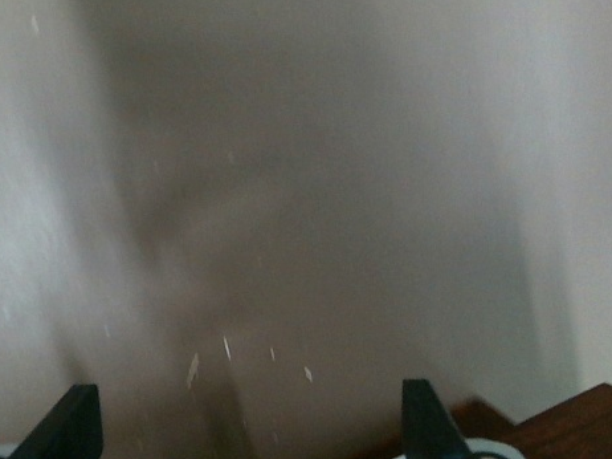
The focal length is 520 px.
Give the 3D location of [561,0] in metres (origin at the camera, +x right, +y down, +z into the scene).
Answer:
(0.145, -0.130, 0.302)

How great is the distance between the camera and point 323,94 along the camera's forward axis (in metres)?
0.27

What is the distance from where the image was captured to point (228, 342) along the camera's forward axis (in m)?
0.27

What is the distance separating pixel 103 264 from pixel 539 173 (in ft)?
0.84

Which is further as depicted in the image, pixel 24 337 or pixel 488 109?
pixel 488 109

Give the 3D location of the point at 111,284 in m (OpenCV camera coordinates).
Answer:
(-0.095, 0.027, 0.245)

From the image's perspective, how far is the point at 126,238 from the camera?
0.24 meters

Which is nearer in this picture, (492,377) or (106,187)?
(106,187)

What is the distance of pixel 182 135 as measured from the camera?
244mm

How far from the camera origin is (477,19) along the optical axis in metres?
0.29

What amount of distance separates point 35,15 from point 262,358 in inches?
7.89

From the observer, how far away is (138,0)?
8.90 inches

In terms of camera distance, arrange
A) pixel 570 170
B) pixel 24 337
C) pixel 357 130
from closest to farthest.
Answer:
pixel 24 337 < pixel 357 130 < pixel 570 170

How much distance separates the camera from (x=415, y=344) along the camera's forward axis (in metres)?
0.31

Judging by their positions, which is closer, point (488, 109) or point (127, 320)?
point (127, 320)

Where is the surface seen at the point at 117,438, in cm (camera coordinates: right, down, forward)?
(-9.8, 10.9, 25.9)

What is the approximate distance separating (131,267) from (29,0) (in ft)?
0.42

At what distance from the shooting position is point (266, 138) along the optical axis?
0.26 metres

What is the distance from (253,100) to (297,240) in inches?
3.00

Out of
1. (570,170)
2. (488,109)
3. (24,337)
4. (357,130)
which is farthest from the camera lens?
(570,170)

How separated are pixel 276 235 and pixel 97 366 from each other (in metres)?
0.11

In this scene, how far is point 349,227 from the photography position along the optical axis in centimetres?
28.3

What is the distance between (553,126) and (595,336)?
14.7cm
